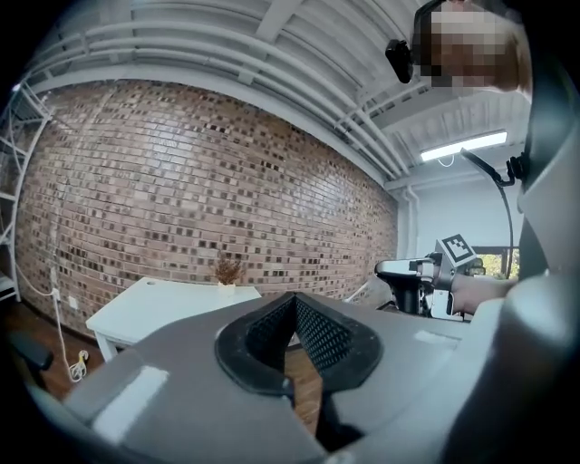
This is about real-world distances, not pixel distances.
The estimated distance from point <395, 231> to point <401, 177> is 1132 millimetres.
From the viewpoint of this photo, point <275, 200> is 1134 millimetres away.
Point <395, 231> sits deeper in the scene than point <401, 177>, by 467 millimetres.
